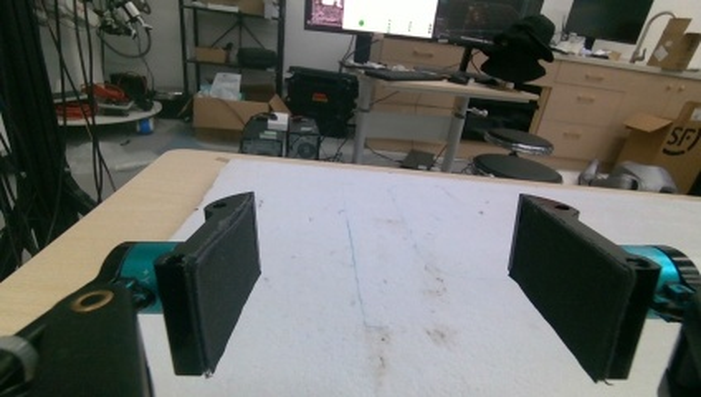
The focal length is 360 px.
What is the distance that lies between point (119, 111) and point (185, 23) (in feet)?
3.040

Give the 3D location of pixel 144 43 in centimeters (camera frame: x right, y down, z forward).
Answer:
(-155.8, -116.7, 268.9)

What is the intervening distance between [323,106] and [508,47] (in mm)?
1502

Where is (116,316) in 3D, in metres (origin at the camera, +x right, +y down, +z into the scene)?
(-0.036, 0.018, 0.055)

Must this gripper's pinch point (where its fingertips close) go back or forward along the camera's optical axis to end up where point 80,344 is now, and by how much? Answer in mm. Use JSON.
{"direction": "back", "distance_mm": 63}

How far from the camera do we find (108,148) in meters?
2.114

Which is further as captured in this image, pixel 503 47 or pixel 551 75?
pixel 551 75

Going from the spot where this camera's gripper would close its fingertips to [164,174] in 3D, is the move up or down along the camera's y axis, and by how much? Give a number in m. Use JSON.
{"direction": "up", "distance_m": 0.034}

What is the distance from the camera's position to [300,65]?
2931 millimetres

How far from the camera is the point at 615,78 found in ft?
8.442

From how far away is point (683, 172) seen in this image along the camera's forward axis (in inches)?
98.39

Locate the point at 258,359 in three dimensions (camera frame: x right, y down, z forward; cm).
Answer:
(-4.6, 8.1, 17.9)

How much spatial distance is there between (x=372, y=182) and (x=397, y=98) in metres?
2.324

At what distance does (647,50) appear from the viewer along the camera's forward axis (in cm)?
293.8

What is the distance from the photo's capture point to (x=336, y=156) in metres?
2.435

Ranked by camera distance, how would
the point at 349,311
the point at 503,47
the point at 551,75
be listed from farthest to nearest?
the point at 551,75 → the point at 503,47 → the point at 349,311

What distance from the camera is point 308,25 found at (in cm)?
156.8

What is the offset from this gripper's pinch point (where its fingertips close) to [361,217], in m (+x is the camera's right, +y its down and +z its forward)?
(0.000, 0.010, 0.218)

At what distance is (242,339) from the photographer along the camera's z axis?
0.620ft

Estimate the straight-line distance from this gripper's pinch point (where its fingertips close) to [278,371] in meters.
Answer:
0.108

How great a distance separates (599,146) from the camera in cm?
278.2

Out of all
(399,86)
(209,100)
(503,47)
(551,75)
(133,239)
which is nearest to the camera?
(133,239)

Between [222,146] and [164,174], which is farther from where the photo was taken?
[222,146]

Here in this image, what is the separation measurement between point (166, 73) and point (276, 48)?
3.018ft

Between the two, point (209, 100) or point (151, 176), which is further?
point (209, 100)

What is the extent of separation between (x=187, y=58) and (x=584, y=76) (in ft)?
9.460

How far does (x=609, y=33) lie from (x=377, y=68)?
2.366 metres
